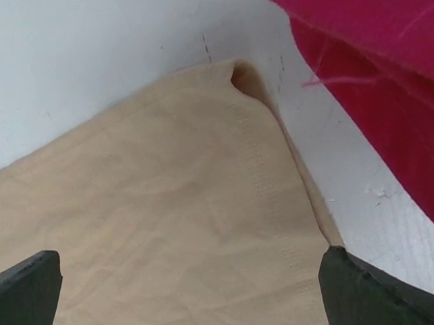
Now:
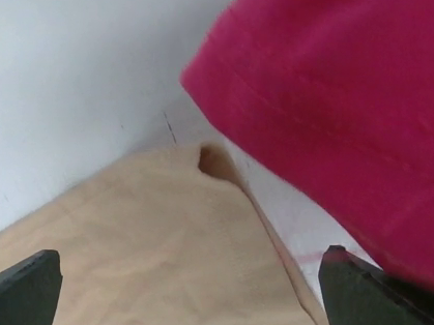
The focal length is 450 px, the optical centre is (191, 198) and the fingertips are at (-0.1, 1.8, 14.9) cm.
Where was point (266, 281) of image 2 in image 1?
[288, 204]
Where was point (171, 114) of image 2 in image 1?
[209, 38]
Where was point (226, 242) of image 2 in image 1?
[252, 164]
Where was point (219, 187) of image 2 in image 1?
[249, 108]
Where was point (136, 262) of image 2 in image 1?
[165, 181]
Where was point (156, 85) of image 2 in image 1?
[197, 6]
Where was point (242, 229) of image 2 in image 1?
[269, 151]
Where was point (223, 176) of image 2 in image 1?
[254, 95]
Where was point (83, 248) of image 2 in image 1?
[116, 166]
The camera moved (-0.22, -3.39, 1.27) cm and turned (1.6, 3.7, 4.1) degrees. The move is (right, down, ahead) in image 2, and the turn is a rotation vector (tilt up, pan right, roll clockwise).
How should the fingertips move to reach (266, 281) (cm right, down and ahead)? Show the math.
Match in image 1: (288, 204)
Lens distortion: small
With the camera's turn undone = (288, 204) rotated by (-1.6, -3.7, -4.1) degrees = (259, 211)
Disparity in y = 211 − 281 = -70 px
Pixels from centre = 211 − 198 = 13 px
Depth = (focal length × move down − pixels from centre × move ahead) / disparity = (450 × (-3.39) − 13 × 1.27) / (-70) = (-1525.5 − 16.51) / (-70) = -1542.01 / (-70) = 22.0 cm
Right of the camera = (x − centre x) × depth / focal length = (266 − 191) × 22.0 / 450 = 3.7 cm
Down from the camera = (y − centre y) × depth / focal length = (281 − 198) × 22.0 / 450 = 4.1 cm
From the fingertips = (right, down, depth) − fingertips = (3.7, 4.1, 22.0) − (-0.1, 1.8, 14.9) = (3.8, 2.3, 7.1) cm
Is that point where the fingertips would close? no
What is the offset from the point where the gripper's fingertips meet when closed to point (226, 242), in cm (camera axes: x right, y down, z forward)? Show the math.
Match in image 1: (252, 164)
Lens distortion: small
With the camera's turn undone = (252, 164) rotated by (-1.6, -3.7, -4.1) degrees = (220, 174)
Disparity in y = 174 − 242 = -68 px
Pixels from centre = 174 − 198 = -24 px
Depth = (focal length × move down − pixels from centre × move ahead) / disparity = (450 × (-3.39) − (-24) × 1.27) / (-68) = (-1525.5 − (-30.48)) / (-68) = -1495.02 / (-68) = 22.0 cm
Right of the camera = (x − centre x) × depth / focal length = (226 − 191) × 22.0 / 450 = 1.7 cm
Down from the camera = (y − centre y) × depth / focal length = (242 − 198) × 22.0 / 450 = 2.2 cm
From the fingertips = (right, down, depth) − fingertips = (1.7, 2.2, 22.0) − (-0.1, 1.8, 14.9) = (1.8, 0.4, 7.1) cm
Is that point where the fingertips would close? no
